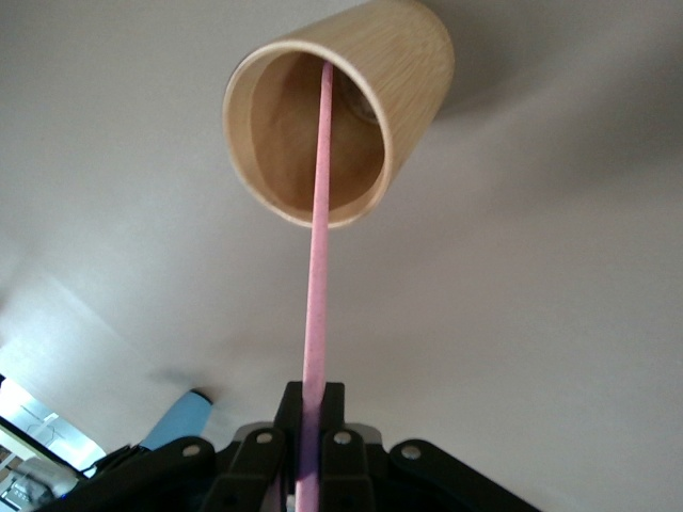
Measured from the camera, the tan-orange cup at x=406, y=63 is 0.179 m away.
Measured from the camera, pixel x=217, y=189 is 0.390 m away.
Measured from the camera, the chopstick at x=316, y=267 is 0.162 m away.
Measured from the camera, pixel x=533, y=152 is 0.261 m away.
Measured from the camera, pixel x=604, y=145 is 0.242 m away.
